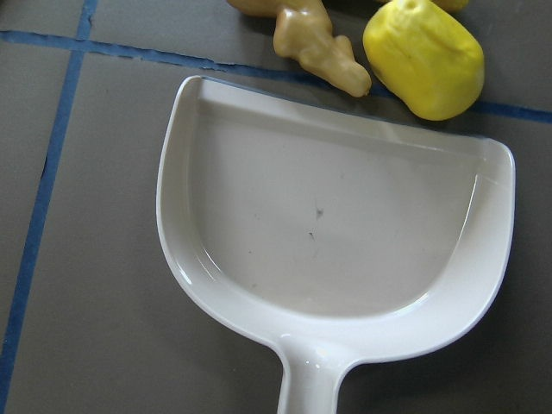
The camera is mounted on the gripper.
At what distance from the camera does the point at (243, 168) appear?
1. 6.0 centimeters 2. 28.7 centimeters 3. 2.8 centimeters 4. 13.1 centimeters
2

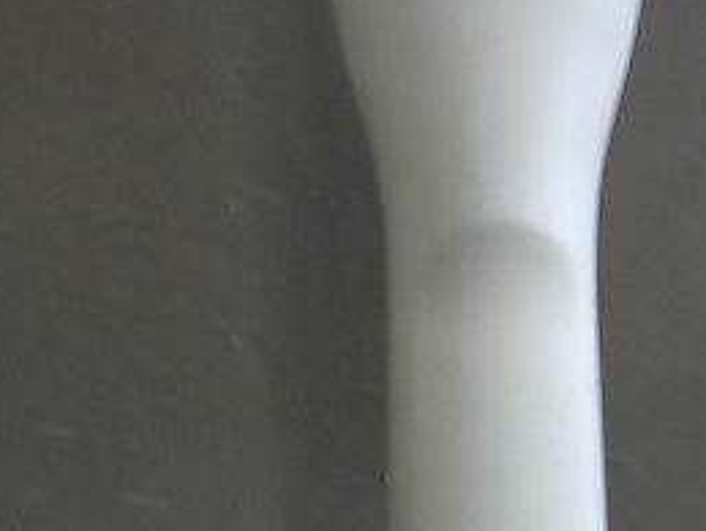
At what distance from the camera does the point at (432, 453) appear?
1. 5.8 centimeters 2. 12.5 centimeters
2

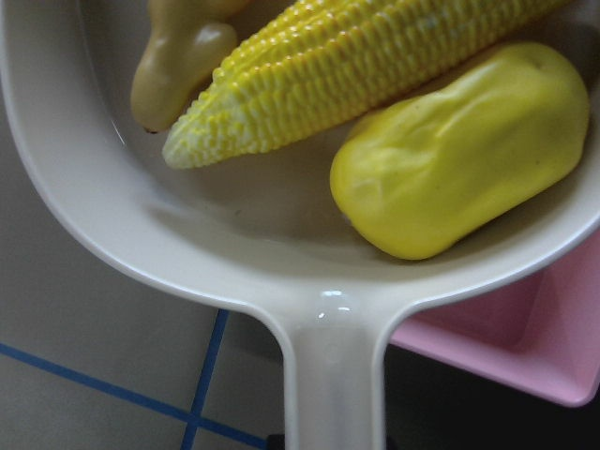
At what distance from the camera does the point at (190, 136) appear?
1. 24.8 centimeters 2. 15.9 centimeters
2

